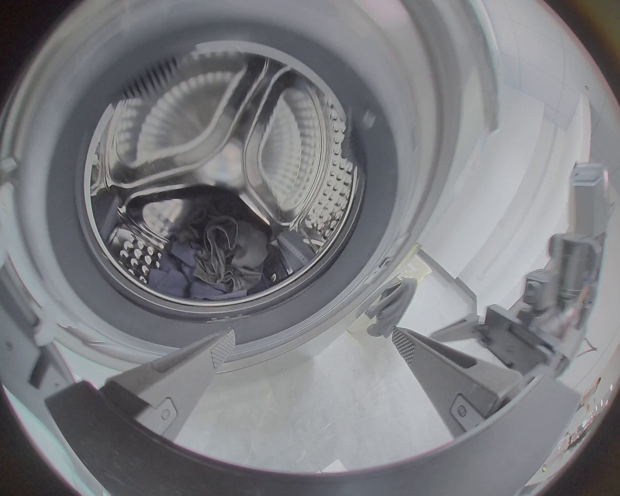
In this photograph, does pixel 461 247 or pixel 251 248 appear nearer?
pixel 251 248

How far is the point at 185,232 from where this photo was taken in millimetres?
265

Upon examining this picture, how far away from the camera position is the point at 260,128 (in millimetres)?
276

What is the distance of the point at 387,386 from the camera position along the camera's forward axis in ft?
1.668

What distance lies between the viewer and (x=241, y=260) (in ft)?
0.897

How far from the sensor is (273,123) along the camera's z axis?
0.284 m

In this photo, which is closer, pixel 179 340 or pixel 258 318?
pixel 179 340

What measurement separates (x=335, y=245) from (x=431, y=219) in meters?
0.154

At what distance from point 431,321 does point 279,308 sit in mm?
1248

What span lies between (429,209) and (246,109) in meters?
0.348

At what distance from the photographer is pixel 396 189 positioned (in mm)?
139

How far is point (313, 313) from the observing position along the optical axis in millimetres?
239

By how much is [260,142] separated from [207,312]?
1.049 feet

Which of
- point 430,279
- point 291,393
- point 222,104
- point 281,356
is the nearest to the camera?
point 222,104

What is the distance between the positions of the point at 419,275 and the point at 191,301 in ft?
2.878

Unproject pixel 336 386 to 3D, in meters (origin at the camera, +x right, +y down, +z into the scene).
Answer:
(0.091, 0.472, 0.464)

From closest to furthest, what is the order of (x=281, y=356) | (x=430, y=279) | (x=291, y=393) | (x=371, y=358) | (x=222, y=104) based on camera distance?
(x=222, y=104) < (x=281, y=356) < (x=291, y=393) < (x=371, y=358) < (x=430, y=279)

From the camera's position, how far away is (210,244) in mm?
257

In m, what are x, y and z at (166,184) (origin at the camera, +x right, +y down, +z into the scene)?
(-0.287, -0.126, 0.261)

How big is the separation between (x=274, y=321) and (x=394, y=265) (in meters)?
0.212

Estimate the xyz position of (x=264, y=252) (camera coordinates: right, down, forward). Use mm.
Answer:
(-85, 9, 312)

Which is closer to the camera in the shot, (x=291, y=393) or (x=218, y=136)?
(x=218, y=136)

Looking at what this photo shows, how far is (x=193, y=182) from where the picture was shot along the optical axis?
280 mm
